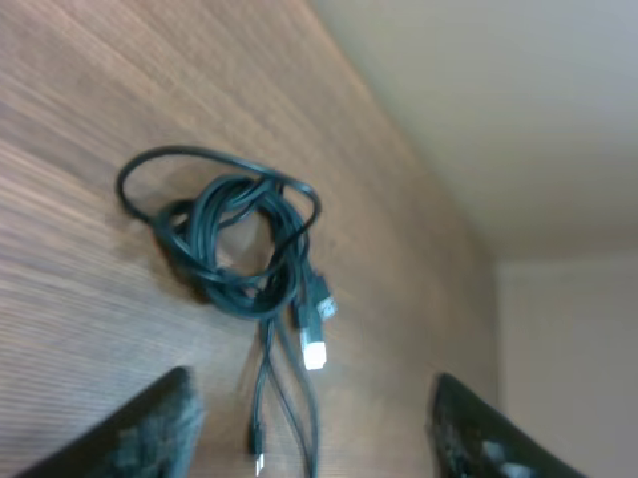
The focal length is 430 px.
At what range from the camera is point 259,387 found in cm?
24.7

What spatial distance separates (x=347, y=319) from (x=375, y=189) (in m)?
0.135

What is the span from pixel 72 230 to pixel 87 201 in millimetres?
14

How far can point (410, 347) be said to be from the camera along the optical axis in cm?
43.2

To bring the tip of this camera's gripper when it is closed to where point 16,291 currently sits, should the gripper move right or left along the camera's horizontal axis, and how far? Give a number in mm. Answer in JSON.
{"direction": "left", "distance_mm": 107}

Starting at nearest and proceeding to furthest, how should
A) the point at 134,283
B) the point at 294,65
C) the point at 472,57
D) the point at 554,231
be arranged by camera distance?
the point at 134,283
the point at 294,65
the point at 472,57
the point at 554,231

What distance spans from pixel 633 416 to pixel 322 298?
621mm

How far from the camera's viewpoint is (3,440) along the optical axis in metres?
0.143

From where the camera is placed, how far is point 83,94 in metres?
0.182

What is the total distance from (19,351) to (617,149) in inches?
22.66

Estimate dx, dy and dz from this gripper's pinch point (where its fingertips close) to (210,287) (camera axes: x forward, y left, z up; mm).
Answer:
(113, 51, 10)

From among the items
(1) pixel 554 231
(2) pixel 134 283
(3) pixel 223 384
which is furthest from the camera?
(1) pixel 554 231

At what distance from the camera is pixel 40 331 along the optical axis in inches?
6.17

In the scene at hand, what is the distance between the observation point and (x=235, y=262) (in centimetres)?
24.5

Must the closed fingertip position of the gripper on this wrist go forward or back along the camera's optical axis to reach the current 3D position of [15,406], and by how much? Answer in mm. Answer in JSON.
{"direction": "forward", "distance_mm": 52}

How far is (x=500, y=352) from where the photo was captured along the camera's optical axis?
2.455 feet

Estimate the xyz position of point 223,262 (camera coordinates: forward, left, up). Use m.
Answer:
(0.237, 0.052, -0.013)

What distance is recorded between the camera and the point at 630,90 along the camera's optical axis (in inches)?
16.09

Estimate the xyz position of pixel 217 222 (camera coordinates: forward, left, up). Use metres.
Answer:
(0.220, 0.052, 0.008)

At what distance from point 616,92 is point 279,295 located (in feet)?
1.283

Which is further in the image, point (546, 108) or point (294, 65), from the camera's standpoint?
point (546, 108)

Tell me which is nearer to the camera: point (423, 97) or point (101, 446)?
point (101, 446)

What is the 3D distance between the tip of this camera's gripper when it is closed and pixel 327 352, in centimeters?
21.9

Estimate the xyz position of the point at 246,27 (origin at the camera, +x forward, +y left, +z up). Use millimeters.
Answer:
(278, 47, 137)

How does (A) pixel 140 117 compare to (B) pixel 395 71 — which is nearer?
(A) pixel 140 117

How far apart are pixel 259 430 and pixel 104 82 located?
194mm

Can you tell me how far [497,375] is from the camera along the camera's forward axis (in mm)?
710
